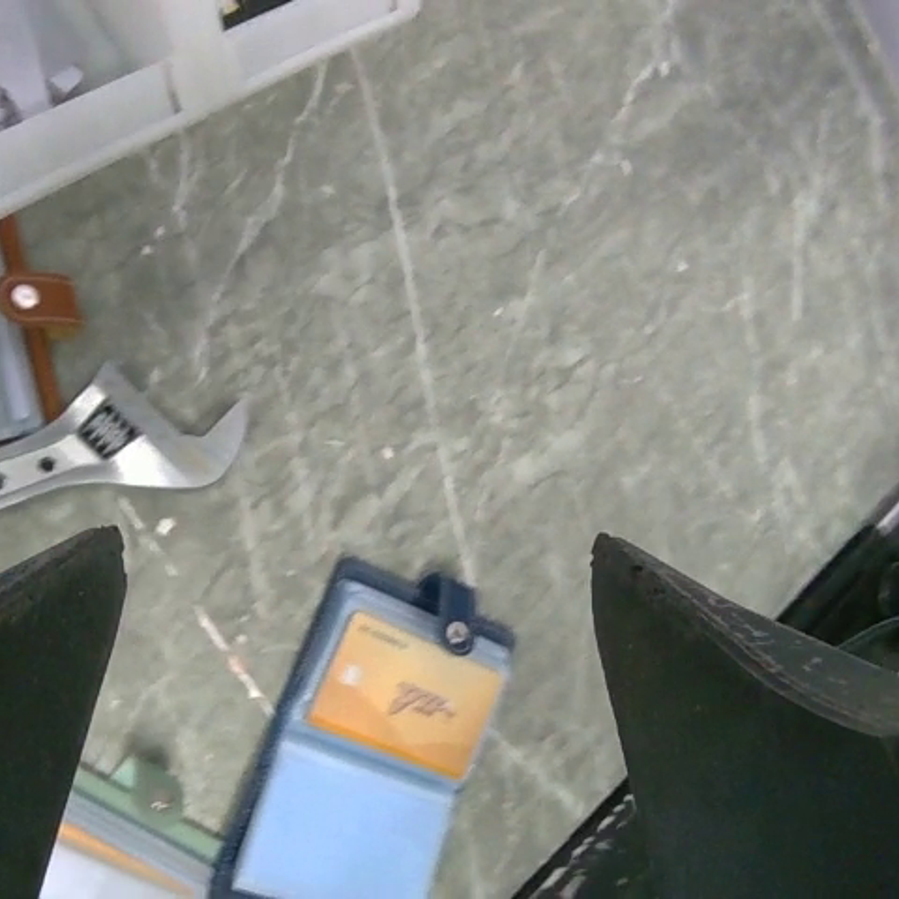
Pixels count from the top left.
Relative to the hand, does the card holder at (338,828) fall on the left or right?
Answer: It's left for the card holder at (338,828).
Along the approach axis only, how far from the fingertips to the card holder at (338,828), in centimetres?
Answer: 1.7 cm forward.
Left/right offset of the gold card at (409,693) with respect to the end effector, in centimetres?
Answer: It comes to 1.5 cm to the right.
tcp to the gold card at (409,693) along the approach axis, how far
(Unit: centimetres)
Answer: 7.1 cm ahead.
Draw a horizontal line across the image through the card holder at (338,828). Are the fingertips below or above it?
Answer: In the image, the fingertips are above the card holder at (338,828).
